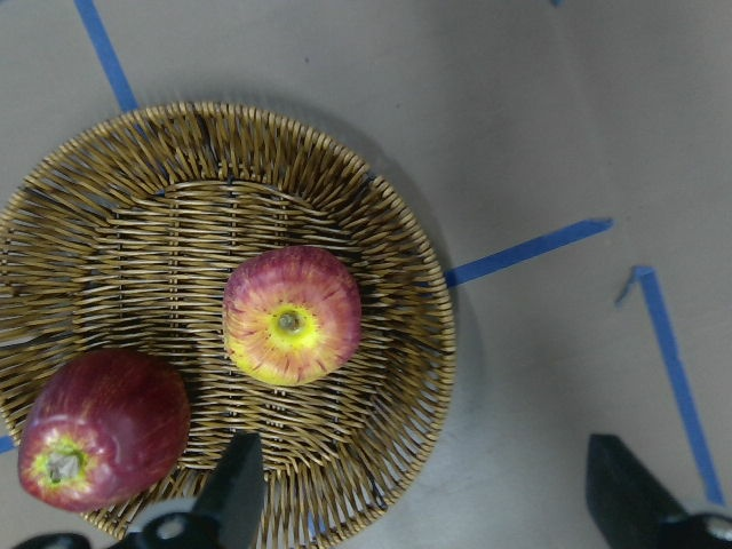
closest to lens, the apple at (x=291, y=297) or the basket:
the apple
